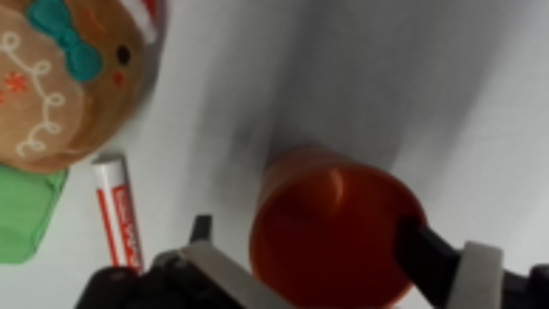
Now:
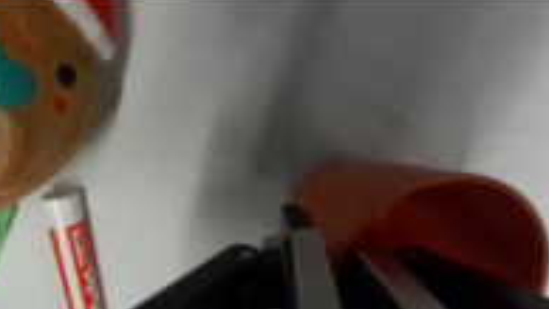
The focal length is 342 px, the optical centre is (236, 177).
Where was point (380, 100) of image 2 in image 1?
[382, 78]
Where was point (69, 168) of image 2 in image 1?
[115, 138]
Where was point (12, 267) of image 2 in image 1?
[63, 225]
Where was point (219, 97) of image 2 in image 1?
[242, 76]
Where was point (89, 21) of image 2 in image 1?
[139, 11]
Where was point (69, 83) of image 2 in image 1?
[124, 62]
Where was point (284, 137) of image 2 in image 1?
[298, 111]
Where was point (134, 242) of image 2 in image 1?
[167, 203]
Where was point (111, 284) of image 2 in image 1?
[147, 240]
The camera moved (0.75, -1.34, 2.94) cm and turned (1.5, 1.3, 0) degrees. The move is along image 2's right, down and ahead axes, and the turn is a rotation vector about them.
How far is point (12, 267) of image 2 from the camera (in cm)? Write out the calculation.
In image 1: (63, 225)
Lens distortion: small
With the camera's turn undone = (63, 225) rotated by (-1.5, -1.3, 0) degrees = (52, 235)
Parallax in x = 52 - 12 = 40 px
Pixels from centre = 52 - 236 = -184 px
Depth = (focal length * move right - pixels from centre * move ahead) / parallax = (342 * 0.75 - (-184) * 2.94) / 40 = (256.5 - (-540.96)) / 40 = 797.46 / 40 = 19.9 cm
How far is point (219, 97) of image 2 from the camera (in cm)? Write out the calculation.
In image 1: (242, 76)
Lens distortion: small
With the camera's turn undone = (242, 76) rotated by (-1.5, -1.3, 0) degrees = (234, 86)
Parallax in x = 234 - 219 = 15 px
Pixels from centre = 234 - 236 = -2 px
Depth = (focal length * move right - pixels from centre * move ahead) / parallax = (342 * 0.75 - (-2) * 2.94) / 15 = (256.5 - (-5.88)) / 15 = 262.38 / 15 = 17.5 cm
